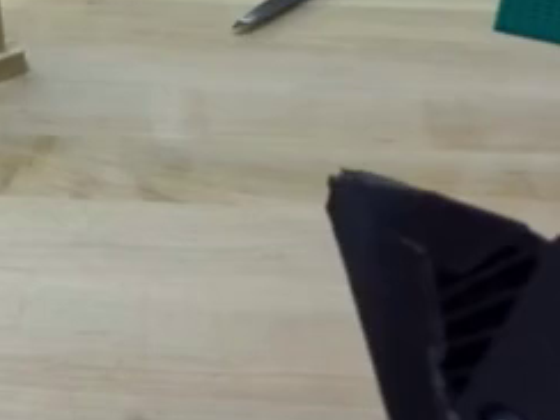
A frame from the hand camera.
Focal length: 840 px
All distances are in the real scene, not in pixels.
### Based on this photo, what's the distance between the spot at pixel column 322, row 168 and the spot at pixel column 72, row 235?
Roughly 13.0 cm

### What depth does the camera see the spot at pixel column 246, row 115 at?
Roughly 45.2 cm

### camera to the spot at pixel column 44, row 12 distance pls
Roughly 50.4 cm

